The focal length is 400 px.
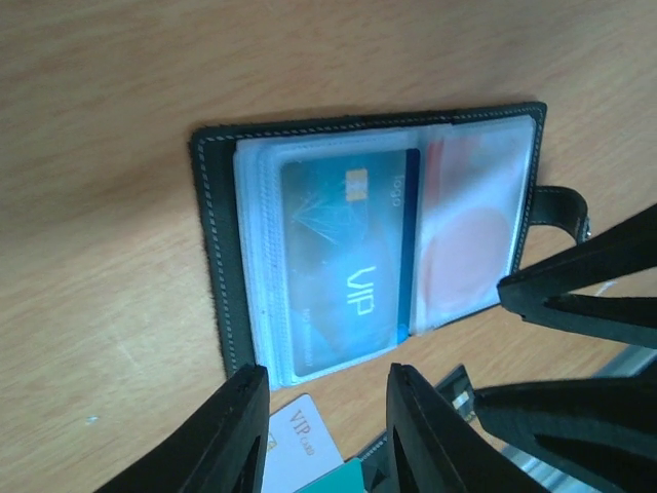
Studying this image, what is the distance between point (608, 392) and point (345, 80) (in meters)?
0.116

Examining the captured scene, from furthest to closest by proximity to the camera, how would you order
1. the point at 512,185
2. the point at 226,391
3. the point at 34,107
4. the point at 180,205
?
the point at 512,185 > the point at 180,205 > the point at 34,107 > the point at 226,391

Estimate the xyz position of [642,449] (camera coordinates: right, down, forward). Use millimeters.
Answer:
(63, 41, 80)

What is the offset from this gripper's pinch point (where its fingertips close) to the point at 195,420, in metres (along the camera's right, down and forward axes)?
(-0.022, -0.005, -0.030)

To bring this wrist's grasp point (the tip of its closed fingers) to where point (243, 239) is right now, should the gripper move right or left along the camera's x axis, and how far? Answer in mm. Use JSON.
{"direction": "left", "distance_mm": 27}

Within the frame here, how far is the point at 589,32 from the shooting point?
184mm

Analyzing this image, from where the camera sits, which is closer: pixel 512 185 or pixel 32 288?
pixel 32 288

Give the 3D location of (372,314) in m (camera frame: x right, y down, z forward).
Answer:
(0.019, 0.029, 0.165)

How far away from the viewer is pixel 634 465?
0.097 metres

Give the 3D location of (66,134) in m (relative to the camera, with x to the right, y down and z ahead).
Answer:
(-0.069, -0.029, 0.107)

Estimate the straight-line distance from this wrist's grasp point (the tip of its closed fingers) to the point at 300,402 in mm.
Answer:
92

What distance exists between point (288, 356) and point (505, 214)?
0.118 metres

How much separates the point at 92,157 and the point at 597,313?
162mm

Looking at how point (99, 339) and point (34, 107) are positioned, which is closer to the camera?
point (34, 107)

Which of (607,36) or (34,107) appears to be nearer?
(34,107)

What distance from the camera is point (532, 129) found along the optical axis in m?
0.176

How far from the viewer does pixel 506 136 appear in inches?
6.68

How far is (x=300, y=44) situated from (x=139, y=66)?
4.9 centimetres

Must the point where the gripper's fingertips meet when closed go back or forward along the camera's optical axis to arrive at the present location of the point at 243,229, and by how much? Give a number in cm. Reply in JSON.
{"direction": "forward", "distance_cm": 3.6}

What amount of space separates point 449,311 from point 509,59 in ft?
0.376

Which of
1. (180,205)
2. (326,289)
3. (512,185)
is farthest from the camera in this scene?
(512,185)

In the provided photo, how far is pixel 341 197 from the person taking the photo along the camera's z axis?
13.9 cm

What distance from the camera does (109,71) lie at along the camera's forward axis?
10.6 centimetres

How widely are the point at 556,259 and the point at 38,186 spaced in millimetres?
153

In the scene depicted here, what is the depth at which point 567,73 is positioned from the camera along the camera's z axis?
18.6cm

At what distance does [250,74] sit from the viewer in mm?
123

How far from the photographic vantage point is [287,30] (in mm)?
123
